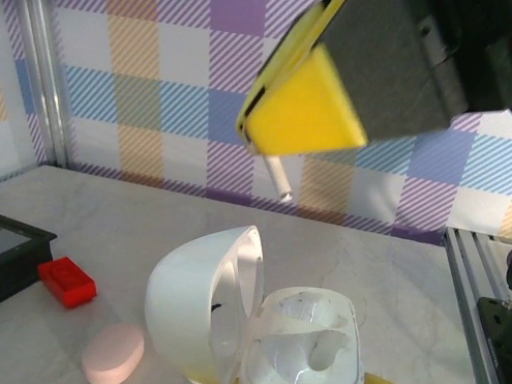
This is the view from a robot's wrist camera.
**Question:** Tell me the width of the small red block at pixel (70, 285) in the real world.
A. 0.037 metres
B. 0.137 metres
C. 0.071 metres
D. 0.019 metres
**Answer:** A

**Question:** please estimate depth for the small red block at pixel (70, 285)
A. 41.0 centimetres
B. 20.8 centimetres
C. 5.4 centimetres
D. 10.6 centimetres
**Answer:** A

